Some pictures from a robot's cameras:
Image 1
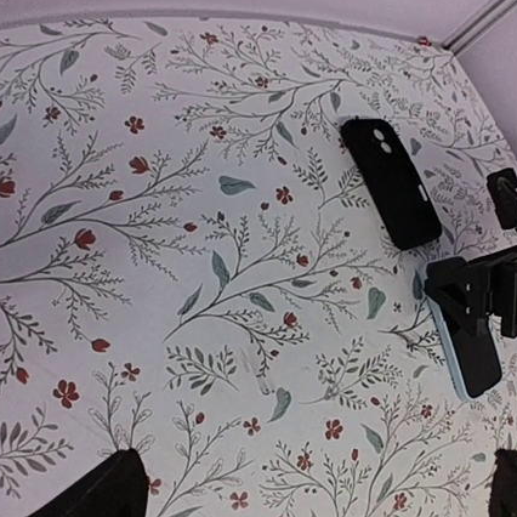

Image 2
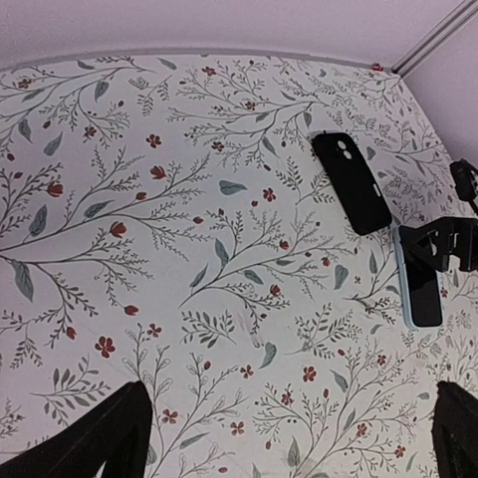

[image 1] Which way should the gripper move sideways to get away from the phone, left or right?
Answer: left
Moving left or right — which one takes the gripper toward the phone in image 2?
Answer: right
